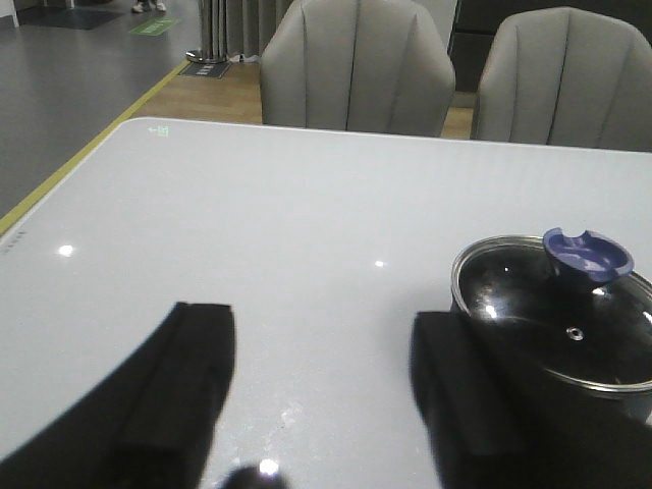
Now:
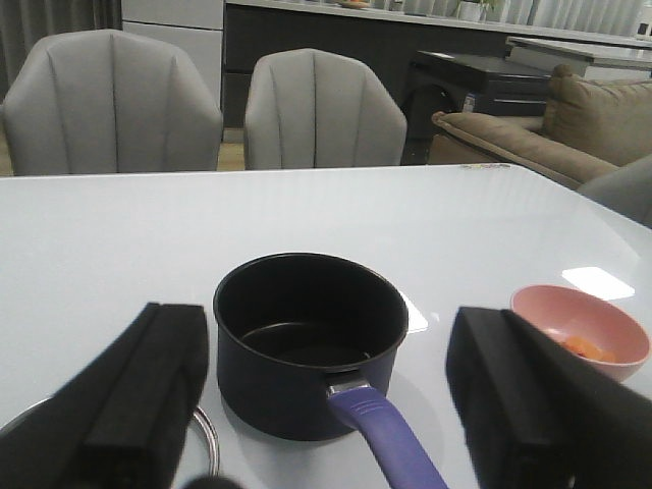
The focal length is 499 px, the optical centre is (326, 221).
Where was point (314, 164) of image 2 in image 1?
[548, 139]
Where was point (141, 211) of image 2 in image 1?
[370, 170]
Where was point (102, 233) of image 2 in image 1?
[335, 188]
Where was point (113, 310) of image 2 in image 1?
[341, 263]
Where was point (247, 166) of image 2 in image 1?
[473, 134]
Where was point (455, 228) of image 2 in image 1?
out of view
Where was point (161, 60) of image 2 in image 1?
[403, 19]
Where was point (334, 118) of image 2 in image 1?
[583, 88]
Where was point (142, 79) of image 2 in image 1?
[381, 38]
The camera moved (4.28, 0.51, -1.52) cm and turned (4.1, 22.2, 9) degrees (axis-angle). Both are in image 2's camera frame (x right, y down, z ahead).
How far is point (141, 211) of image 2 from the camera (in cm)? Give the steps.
Same point in image 1: (370, 170)
Lens distortion: small
With the camera's turn undone = (370, 170) rotated by (-4.1, -22.2, -9) degrees = (167, 214)
Parallax in x = 167 - 141 = 26 px
Pixels from centre = 167 - 326 = -159 px
Depth = (focal length * move right - pixels from centre * move ahead) / parallax = (499 * 4.28 - (-159) * (-1.52)) / 26 = (2135.72 - 241.68) / 26 = 1894.04 / 26 = 72.8 cm
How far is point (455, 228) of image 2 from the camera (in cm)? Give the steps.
Same point in image 1: out of view, so can't triangulate
Depth ~ 82.3 cm
